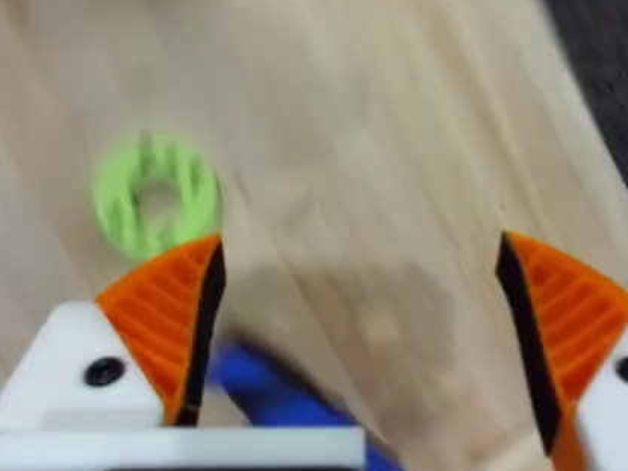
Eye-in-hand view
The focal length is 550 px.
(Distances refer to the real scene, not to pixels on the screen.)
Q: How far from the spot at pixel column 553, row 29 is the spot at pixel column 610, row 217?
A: 120.9 centimetres
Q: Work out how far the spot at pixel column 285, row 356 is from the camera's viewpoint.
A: 45.3 centimetres
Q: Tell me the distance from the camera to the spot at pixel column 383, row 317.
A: 46.6 centimetres
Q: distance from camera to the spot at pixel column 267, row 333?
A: 45.2 centimetres
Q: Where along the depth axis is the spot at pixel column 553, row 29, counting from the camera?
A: 149.8 centimetres
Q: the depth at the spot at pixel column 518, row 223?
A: 48.7 centimetres
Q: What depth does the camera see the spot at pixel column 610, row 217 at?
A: 50.2 centimetres
